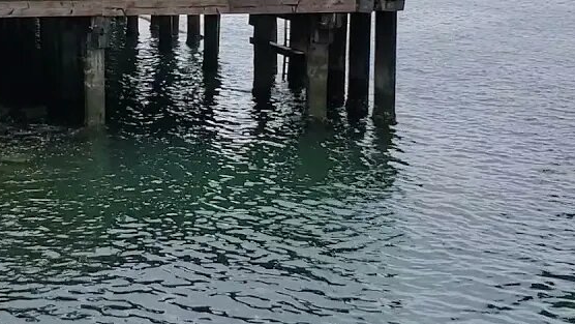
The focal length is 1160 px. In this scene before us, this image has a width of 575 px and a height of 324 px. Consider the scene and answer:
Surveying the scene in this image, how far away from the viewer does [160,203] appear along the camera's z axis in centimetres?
1495

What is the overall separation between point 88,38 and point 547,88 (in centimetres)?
1174

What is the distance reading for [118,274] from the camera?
12.1m

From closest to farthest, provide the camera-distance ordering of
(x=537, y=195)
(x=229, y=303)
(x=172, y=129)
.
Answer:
(x=229, y=303)
(x=537, y=195)
(x=172, y=129)

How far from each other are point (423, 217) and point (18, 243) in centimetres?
504

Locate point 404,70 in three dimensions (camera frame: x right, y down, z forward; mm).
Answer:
(2833, -2215, 28408)

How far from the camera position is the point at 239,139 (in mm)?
19159

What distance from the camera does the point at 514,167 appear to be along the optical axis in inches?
697

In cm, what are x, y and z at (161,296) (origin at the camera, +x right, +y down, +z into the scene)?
(-124, 132, 1147)

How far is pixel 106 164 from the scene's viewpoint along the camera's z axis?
1682 cm

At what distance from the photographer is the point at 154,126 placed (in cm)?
1992

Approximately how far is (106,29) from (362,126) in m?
4.76

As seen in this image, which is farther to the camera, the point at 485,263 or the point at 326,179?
the point at 326,179

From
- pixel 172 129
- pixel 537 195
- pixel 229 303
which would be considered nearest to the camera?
pixel 229 303

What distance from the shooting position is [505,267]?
12.7 meters

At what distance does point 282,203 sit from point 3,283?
4.62 m

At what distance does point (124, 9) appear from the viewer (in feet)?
59.4

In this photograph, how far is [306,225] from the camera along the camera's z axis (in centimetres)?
1423

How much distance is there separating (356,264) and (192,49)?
805 inches

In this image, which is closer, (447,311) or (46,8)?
(447,311)

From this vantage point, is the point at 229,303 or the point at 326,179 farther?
the point at 326,179

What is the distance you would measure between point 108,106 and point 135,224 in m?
8.20

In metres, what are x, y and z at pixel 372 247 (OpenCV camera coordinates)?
(0.95, 0.96, 13.34)
